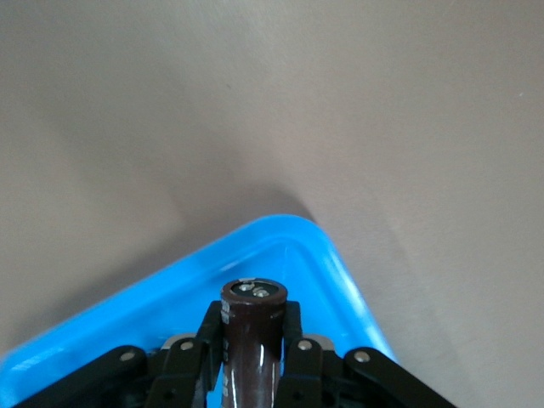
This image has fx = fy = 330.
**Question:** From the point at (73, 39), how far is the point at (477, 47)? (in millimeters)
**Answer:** 271

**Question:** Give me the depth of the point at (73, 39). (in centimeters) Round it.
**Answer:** 22

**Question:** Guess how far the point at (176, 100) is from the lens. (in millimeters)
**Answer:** 227

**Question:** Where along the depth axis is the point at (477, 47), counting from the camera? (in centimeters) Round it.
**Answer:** 21

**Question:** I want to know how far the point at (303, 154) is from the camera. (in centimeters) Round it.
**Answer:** 23

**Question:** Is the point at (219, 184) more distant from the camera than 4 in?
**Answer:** yes

